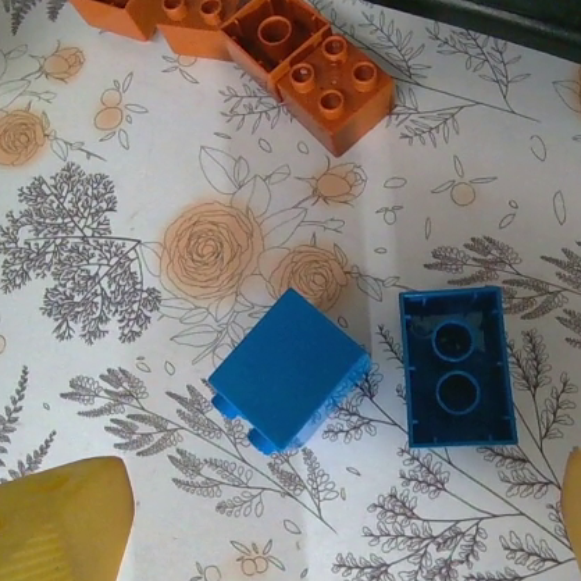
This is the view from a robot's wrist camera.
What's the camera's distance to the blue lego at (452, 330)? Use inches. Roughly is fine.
7 in.
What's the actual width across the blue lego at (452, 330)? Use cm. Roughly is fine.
3 cm.
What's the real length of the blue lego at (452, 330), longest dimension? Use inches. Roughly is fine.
2 in.
